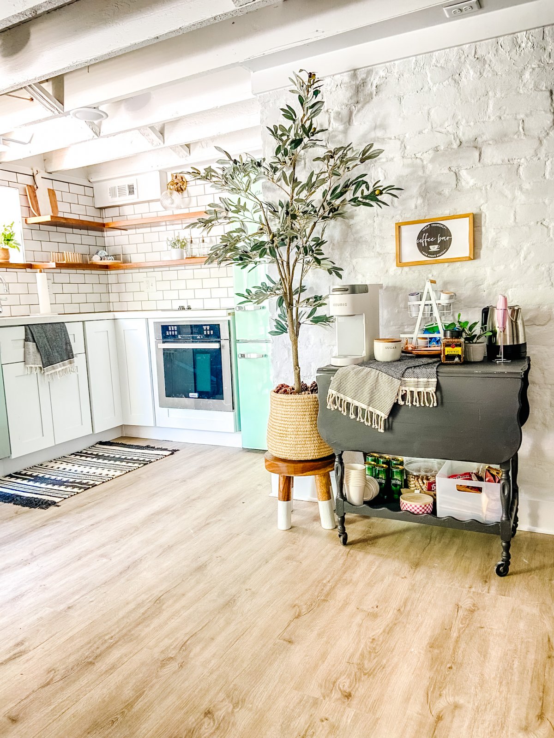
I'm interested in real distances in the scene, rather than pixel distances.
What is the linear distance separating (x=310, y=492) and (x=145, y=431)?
1.97 metres

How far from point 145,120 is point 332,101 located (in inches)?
57.2

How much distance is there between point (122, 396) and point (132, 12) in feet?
9.33

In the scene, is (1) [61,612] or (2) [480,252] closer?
(1) [61,612]

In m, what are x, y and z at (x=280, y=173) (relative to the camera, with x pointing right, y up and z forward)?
(0.02, 1.04, 2.99)

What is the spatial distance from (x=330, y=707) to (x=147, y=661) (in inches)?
23.5

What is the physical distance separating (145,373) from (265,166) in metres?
2.27

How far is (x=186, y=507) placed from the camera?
9.98ft

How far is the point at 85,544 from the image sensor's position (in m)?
2.66

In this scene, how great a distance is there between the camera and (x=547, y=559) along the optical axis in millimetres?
2283

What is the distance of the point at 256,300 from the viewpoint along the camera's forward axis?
9.22 feet

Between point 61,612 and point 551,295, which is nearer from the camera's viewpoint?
point 61,612

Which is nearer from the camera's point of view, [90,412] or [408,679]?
[408,679]

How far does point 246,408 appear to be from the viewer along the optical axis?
400 centimetres

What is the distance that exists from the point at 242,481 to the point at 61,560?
119 cm

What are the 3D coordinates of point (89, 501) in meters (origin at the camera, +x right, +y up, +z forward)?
(-1.08, -0.76, 3.22)

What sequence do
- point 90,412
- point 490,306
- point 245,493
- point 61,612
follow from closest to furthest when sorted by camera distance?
point 61,612
point 490,306
point 245,493
point 90,412

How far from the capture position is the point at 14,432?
12.2 ft

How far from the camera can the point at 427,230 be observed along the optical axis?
268 cm

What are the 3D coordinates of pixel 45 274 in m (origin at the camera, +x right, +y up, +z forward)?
(-1.95, 0.80, 4.73)

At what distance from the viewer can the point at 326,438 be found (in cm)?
244

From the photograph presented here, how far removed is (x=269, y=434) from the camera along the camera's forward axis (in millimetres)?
2742

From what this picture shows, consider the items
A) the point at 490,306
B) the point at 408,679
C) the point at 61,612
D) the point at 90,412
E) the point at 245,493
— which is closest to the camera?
the point at 408,679
